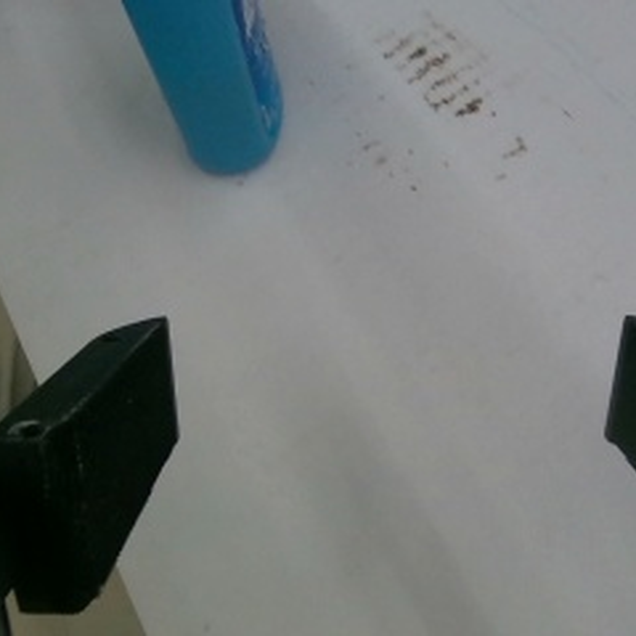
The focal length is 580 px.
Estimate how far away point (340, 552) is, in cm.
21.2
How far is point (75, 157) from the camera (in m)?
0.290
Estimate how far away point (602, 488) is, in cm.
21.4
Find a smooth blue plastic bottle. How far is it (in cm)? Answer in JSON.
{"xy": [205, 41], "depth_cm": 20.9}
